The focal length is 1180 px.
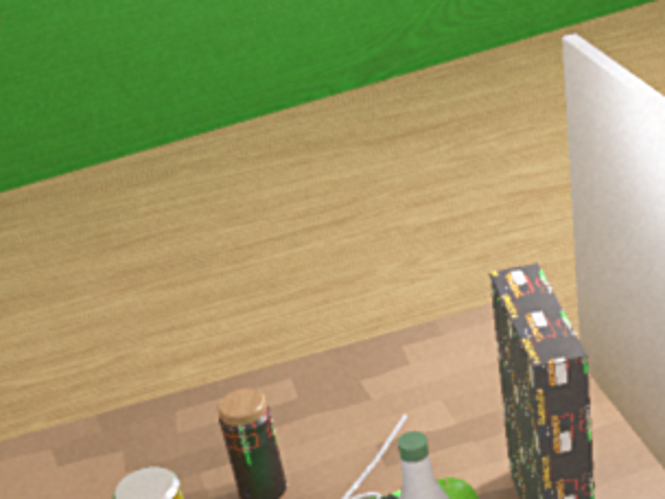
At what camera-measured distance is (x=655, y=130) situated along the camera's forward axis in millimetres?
1401

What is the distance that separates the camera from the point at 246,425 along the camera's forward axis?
1.41 meters

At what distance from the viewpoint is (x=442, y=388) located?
1619mm

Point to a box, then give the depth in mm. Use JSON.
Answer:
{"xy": [545, 416], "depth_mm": 1171}

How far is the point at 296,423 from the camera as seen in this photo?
1.61 m

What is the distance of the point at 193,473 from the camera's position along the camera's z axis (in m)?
1.55
